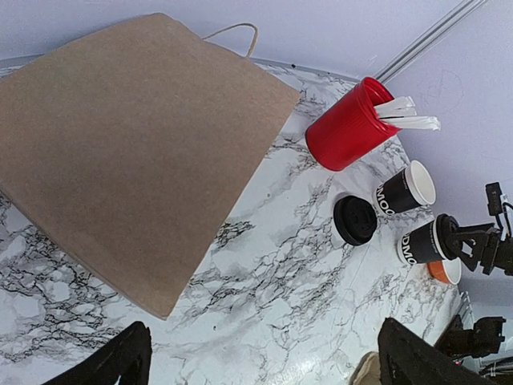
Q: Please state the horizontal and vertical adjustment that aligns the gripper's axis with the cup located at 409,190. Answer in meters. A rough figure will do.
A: 0.26 m right and 0.08 m down
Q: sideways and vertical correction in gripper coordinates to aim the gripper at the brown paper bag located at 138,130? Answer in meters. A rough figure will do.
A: 0.11 m left and 0.05 m up
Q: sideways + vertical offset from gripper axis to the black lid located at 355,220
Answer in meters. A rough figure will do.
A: 0.16 m right and 0.13 m down
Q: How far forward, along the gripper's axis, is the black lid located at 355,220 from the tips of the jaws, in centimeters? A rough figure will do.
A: approx. 32 cm
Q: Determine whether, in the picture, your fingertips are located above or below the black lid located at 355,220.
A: below
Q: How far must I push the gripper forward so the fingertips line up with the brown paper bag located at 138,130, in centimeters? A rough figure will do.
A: approx. 16 cm
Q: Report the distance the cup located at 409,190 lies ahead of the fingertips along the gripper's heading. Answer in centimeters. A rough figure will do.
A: approx. 34 cm
